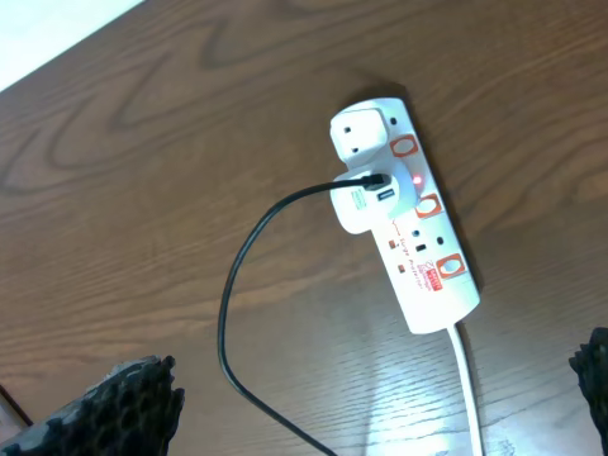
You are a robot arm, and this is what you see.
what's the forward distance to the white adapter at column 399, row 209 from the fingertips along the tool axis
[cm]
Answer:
Still 23.3 cm.
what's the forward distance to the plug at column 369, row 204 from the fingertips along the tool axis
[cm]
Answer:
Still 23.4 cm.
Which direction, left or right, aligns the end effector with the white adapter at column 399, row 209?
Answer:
right
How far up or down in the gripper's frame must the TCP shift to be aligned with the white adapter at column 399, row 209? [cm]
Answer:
You'd move 5.3 cm down.
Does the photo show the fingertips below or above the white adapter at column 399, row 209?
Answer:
The fingertips appear below the white adapter at column 399, row 209 in the photo.
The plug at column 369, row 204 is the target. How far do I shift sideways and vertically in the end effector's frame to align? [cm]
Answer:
Go 0.5 cm right and 5.0 cm down.
